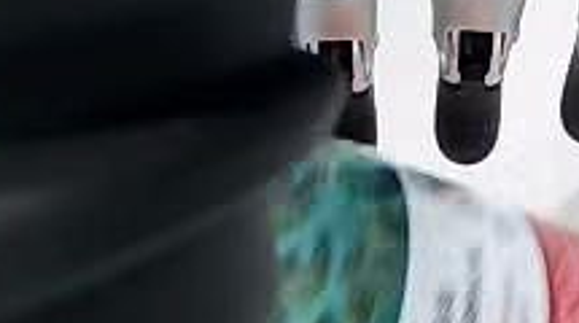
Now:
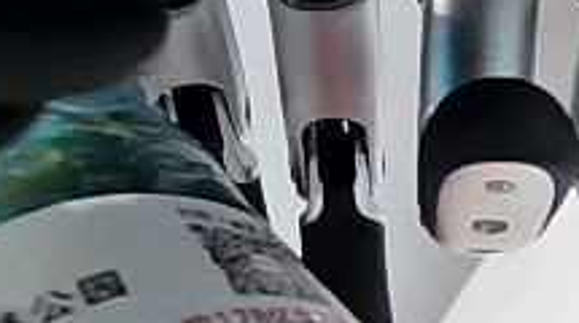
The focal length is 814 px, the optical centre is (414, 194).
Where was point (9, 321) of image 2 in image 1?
moved
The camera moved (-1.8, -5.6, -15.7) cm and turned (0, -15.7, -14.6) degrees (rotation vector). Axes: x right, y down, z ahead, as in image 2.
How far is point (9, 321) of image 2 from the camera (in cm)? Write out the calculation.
Match in image 1: it moved, so can't triangulate
Estimated depth ~ 6.9 cm
